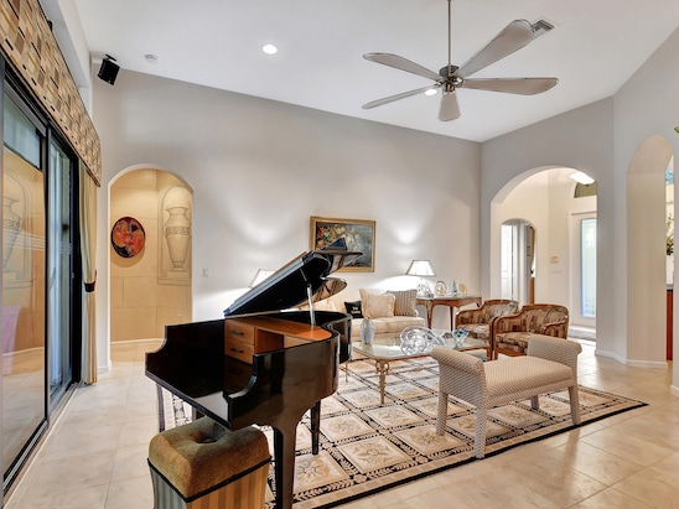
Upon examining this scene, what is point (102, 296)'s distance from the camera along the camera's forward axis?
452 centimetres

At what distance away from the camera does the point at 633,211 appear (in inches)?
200

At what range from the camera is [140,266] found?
6271 millimetres

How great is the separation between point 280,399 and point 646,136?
530cm

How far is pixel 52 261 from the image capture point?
329 cm

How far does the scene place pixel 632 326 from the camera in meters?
5.05

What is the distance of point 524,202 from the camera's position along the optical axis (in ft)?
27.6

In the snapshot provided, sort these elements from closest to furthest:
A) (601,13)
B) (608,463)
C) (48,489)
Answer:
(48,489), (608,463), (601,13)

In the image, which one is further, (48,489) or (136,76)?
(136,76)

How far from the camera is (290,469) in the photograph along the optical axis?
5.64 feet

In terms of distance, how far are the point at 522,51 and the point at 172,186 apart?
539 centimetres

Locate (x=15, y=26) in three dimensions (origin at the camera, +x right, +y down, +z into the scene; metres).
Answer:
(-1.63, -1.14, 1.85)

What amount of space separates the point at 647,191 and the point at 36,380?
6.86 metres

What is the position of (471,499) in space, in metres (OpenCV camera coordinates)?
(0.74, 1.38, 2.17)

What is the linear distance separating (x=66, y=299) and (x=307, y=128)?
3.91 metres

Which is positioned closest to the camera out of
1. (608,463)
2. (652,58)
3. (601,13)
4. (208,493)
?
(208,493)

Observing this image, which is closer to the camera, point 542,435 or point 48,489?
point 48,489

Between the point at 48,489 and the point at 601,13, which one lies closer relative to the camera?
the point at 48,489

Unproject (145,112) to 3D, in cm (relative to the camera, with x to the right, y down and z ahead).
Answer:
(-247, -181, 475)

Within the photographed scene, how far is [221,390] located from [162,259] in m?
5.22

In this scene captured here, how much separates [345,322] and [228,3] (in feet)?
9.85

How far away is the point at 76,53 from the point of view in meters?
3.40

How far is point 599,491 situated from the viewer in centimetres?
227
